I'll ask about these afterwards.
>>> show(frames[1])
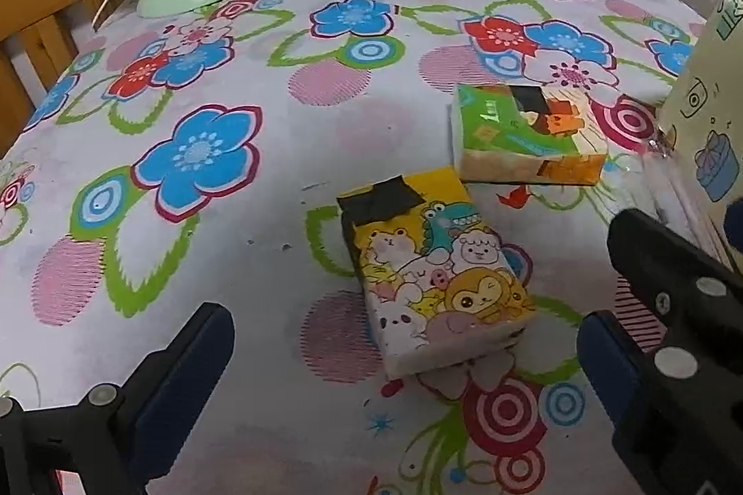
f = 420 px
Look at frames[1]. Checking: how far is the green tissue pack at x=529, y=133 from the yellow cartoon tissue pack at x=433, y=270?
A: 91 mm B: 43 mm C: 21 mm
A: 91 mm
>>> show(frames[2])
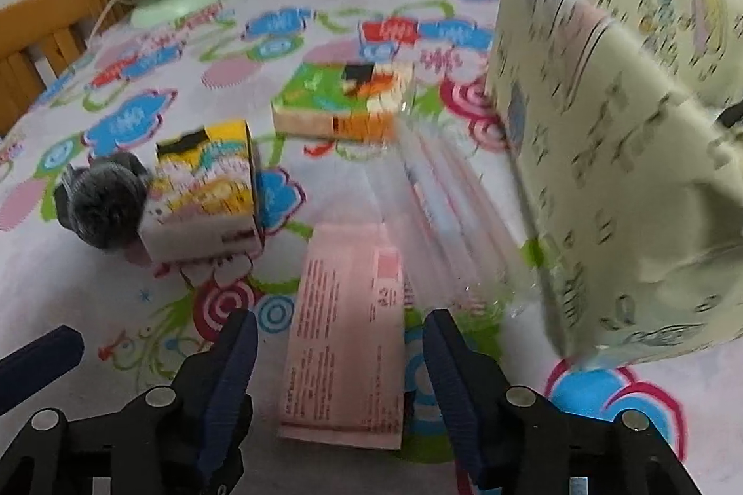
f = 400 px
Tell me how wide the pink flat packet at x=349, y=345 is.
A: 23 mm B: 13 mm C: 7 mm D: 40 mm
D: 40 mm
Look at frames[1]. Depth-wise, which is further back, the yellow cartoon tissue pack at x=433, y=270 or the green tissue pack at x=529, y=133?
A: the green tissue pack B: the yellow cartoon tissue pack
A: the green tissue pack
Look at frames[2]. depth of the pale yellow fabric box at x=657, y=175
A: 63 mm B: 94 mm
A: 63 mm
